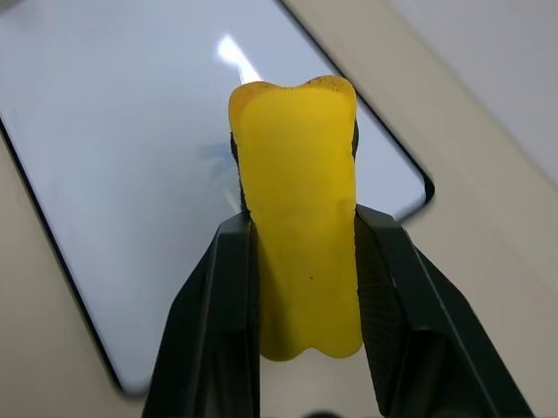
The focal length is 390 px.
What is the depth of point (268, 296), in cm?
8.9
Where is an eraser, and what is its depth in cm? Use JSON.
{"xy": [300, 237], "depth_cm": 8.9}
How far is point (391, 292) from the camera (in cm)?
6.8
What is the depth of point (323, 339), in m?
0.09
